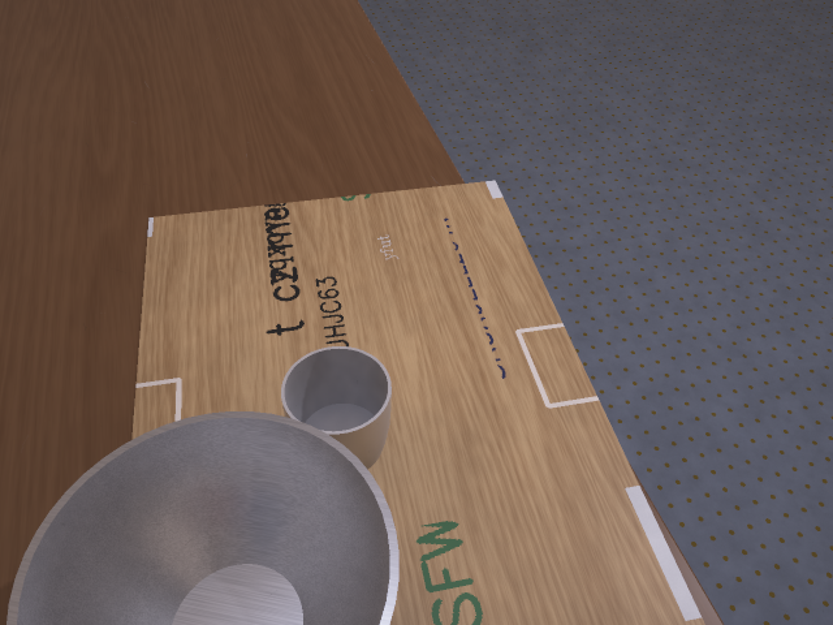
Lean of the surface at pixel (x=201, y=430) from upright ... 8°
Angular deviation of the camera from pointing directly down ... 43°
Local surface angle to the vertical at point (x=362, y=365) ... 1°
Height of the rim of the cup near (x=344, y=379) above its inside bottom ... 2 in
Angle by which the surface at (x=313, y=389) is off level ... 85°
